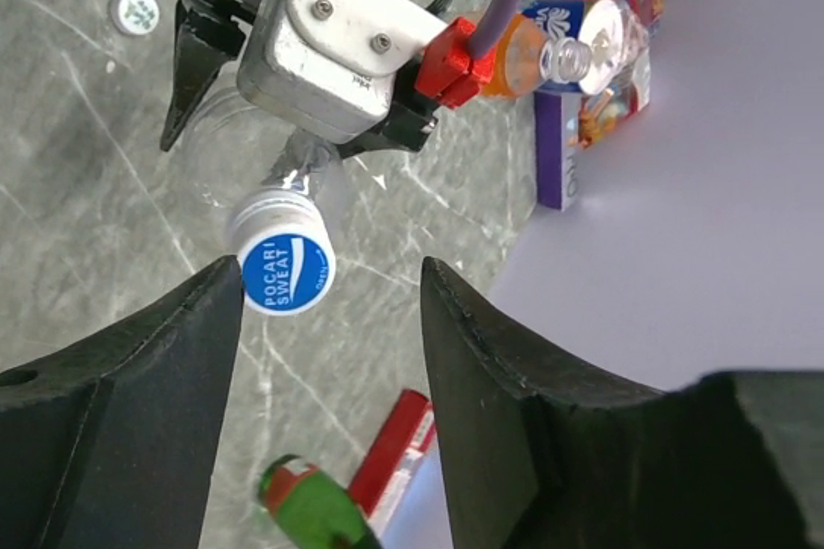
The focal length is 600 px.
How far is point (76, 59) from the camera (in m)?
0.40
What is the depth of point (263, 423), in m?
0.59
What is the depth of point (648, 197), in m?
0.77
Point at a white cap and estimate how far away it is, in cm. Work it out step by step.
Position in the image: (279, 240)
Endpoints: (264, 192), (300, 311)
Apparent size = sqrt((300 - 264)^2 + (311 - 192)^2) = 124 px
True size ≈ 3.6 cm
Depth = focal length * true size / apparent size = 600 * 3.6 / 124 = 17.4 cm
